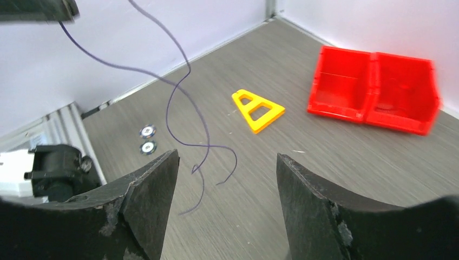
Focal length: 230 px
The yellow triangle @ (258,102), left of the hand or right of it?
right
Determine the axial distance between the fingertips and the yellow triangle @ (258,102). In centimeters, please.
34.0
